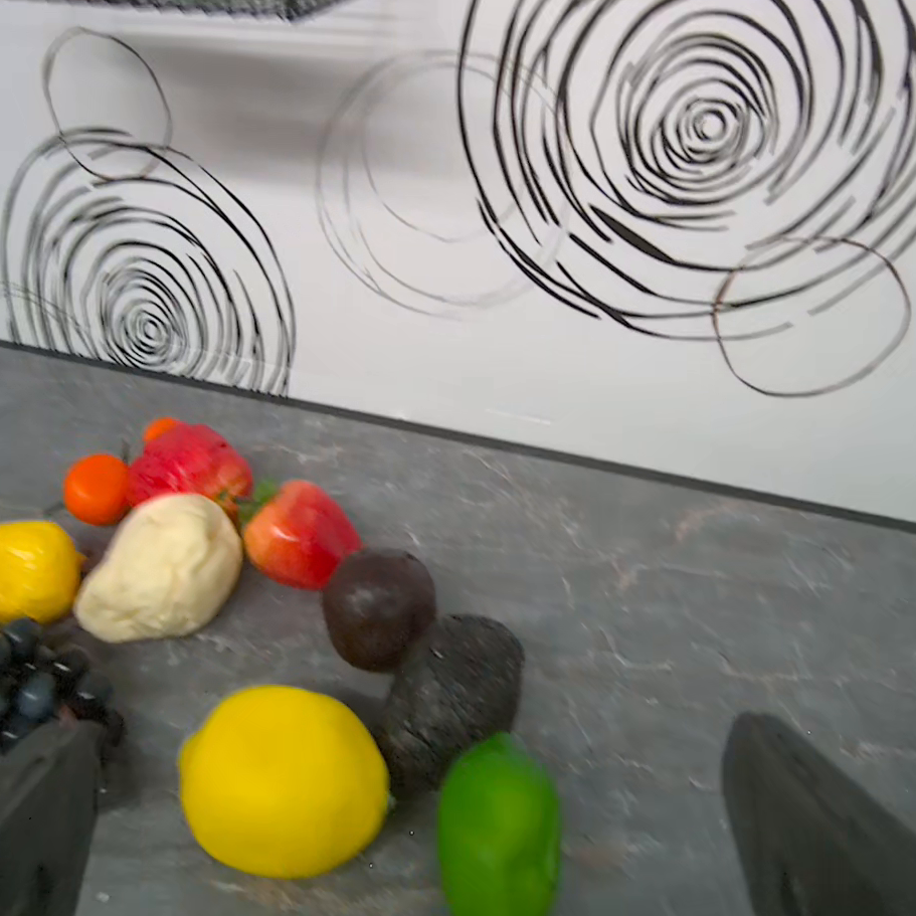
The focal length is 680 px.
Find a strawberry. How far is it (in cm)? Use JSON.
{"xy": [299, 538], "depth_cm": 39.6}
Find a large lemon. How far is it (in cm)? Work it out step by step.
Location: (285, 777)
Endpoints: (181, 782), (387, 782)
Span in pixels = 387 - 181 = 206 px
Actual span ~ 8.3 cm
Depth = focal length * actual span / span in pixels = 680 * 8.3 / 206 = 27.4 cm
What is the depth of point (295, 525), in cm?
39.9
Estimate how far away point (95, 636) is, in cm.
37.1
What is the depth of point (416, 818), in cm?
30.6
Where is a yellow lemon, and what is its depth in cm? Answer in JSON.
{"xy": [23, 559], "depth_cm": 36.3}
